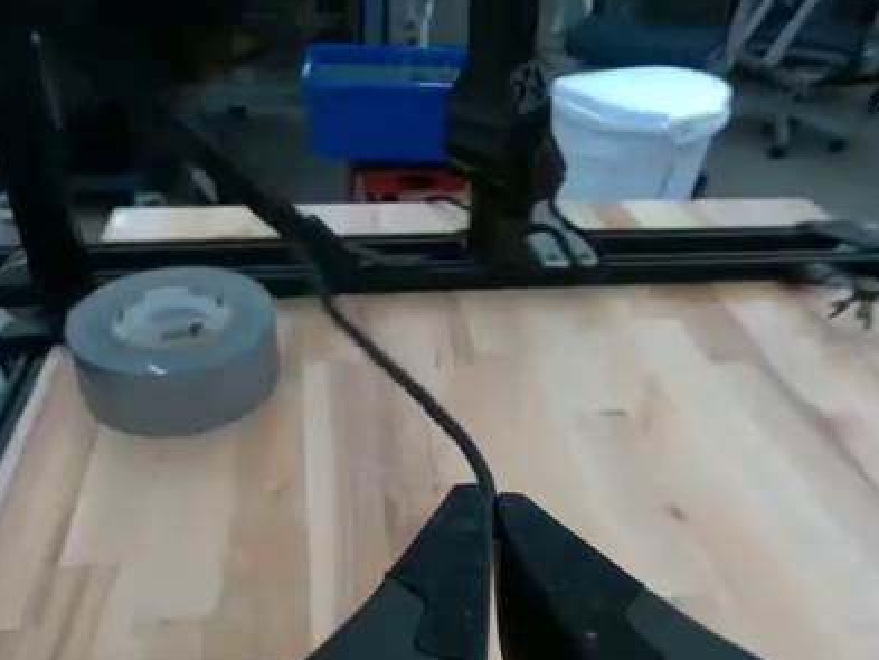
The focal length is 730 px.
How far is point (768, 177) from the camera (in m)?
2.983
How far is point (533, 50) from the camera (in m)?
0.514
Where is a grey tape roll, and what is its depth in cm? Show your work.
Pixel: (188, 370)
Edge pixels: (79, 367), (276, 335)
Apparent size = √((276 - 79)² + (367 - 335)²) = 200 px
Physical size ≈ 12.1 cm
Depth = focal length · physical size / apparent size = 730 · 12.1 / 200 = 44.2 cm
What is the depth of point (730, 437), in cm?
48.4
